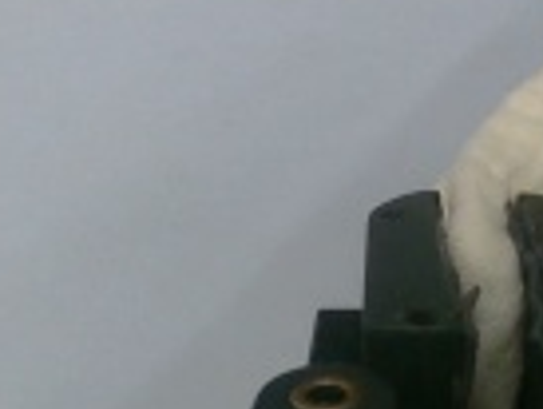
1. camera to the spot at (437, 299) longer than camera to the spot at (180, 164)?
No.
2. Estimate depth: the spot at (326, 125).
About 26.6 centimeters.
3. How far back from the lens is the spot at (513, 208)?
About 11.6 centimeters.
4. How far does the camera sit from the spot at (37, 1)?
About 32.1 centimeters.
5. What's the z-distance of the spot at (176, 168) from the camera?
About 26.7 centimeters.
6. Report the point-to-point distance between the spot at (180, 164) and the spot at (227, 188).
About 1.8 centimeters.
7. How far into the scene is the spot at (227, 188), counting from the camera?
About 25.9 centimeters.
